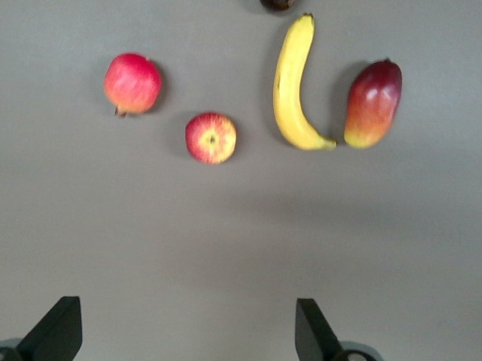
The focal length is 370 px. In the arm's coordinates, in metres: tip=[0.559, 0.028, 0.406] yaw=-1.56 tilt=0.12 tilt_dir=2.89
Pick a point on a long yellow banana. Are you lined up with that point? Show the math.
Long yellow banana: at (297, 129)
Going straight down, the gripper lands at: (212, 167)
Offset right in the picture ≈ 0.122 m
Offset up in the picture ≈ 0.059 m
Picture right, in the arm's axes = (cos(yaw), sin(yaw)) = (cos(-1.56), sin(-1.56)) = (0.011, -1.000)
Picture up, in the arm's axes = (-sin(yaw), cos(yaw)) = (1.000, 0.011)
Move = offset right × picture right + offset up × picture up = 0.122 × (0.011, -1.000) + 0.059 × (1.000, 0.011) = (0.060, -0.121) m
Goal = tip + move = (0.559, 0.028) + (0.060, -0.121) = (0.619, -0.093) m
Distance to move = √(0.060² + (-0.121)²) = 0.135 m
Lined up (within 0.02 m)? 0.135 ≥ 0.02, so no
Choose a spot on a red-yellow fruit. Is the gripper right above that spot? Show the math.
Red-yellow fruit: at (374, 95)
Going straight down, the gripper lands at: (212, 167)
Offset right in the picture ≈ 0.218 m
Offset up in the picture ≈ 0.103 m
Picture right, in the arm's axes = (cos(yaw), sin(yaw)) = (cos(-1.56), sin(-1.56)) = (0.011, -1.000)
Picture up, in the arm's axes = (-sin(yaw), cos(yaw)) = (1.000, 0.011)
Move = offset right × picture right + offset up × picture up = 0.218 × (0.011, -1.000) + 0.103 × (1.000, 0.011) = (0.105, -0.217) m
Goal = tip + move = (0.559, 0.028) + (0.105, -0.217) = (0.664, -0.189) m
Distance to move = √(0.105² + (-0.217)²) = 0.241 m
Lined up (within 0.02 m)? 0.241 ≥ 0.02, so no
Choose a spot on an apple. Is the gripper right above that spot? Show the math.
Apple: at (211, 133)
Going straight down, the gripper lands at: (212, 167)
Offset right in the picture ≈ 0.002 m
Offset up in the picture ≈ 0.056 m
Picture right, in the arm's axes = (cos(yaw), sin(yaw)) = (cos(-1.56), sin(-1.56)) = (0.011, -1.000)
Picture up, in the arm's axes = (-sin(yaw), cos(yaw)) = (1.000, 0.011)
Move = offset right × picture right + offset up × picture up = 0.002 × (0.011, -1.000) + 0.056 × (1.000, 0.011) = (0.056, -0.001) m
Goal = tip + move = (0.559, 0.028) + (0.056, -0.001) = (0.615, 0.027) m
Distance to move = √(0.056² + (-0.001)²) = 0.056 m
Lined up (within 0.02 m)? 0.056 ≥ 0.02, so no
